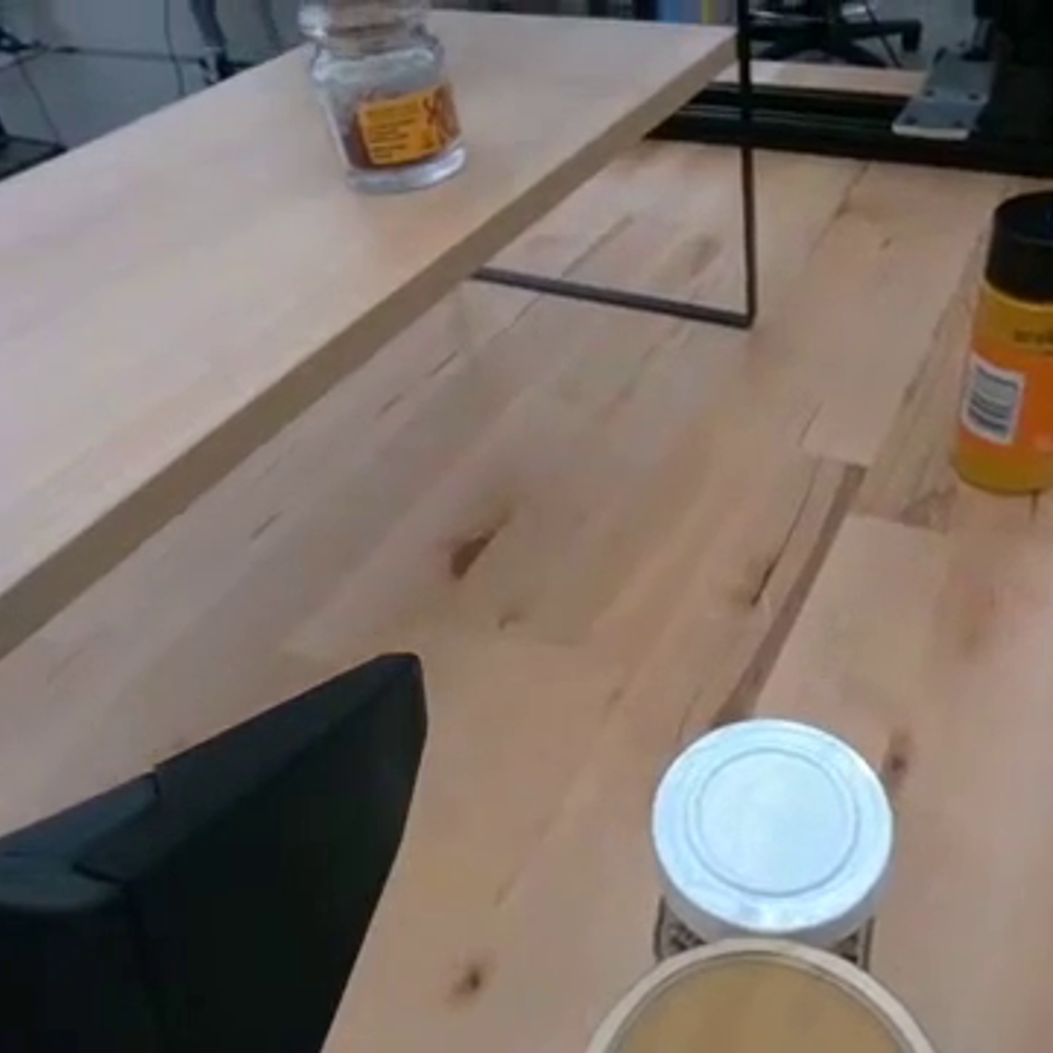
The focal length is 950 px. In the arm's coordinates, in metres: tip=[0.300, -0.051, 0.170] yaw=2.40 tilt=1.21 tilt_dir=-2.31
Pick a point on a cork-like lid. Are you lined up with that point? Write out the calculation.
Cork-like lid: pixel (750, 995)
Spot straight below the gripper: (737, 961)
Error right in the image: about 0.002 m
Error up in the image: about -0.004 m
Image right, in the arm's axes = (cos(yaw), sin(yaw)) = (cos(2.40), sin(2.40)) = (-0.737, 0.675)
Image up, in the arm's axes = (-sin(yaw), cos(yaw)) = (-0.675, -0.737)
Move = error right * image right + error up * image up = 0.002 * (-0.737, 0.675) + (-0.004) * (-0.675, -0.737) = (0.001, 0.004) m
Goal = tip + move = (0.300, -0.051) + (0.001, 0.004) = (0.301, -0.047) m
Distance to move = sqrt(0.001^2 + 0.004^2) = 0.004 m
Lined up (within 0.02 m)? 0.004 < 0.02, so yes
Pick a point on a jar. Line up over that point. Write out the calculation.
Jar: pixel (378, 68)
Spot straight below the gripper: (737, 961)
Error right in the image: about -0.095 m
Error up in the image: about 0.232 m
Image right, in the arm's axes = (cos(yaw), sin(yaw)) = (cos(2.40), sin(2.40)) = (-0.737, 0.675)
Image up, in the arm's axes = (-sin(yaw), cos(yaw)) = (-0.675, -0.737)
Move = error right * image right + error up * image up = -0.095 * (-0.737, 0.675) + 0.232 * (-0.675, -0.737) = (-0.087, -0.235) m
Goal = tip + move = (0.300, -0.051) + (-0.087, -0.235) = (0.213, -0.286) m
Distance to move = sqrt((-0.087)^2 + (-0.235)^2) = 0.251 m
Lined up before moving (within 0.02 m)? 0.251 >= 0.02, so no
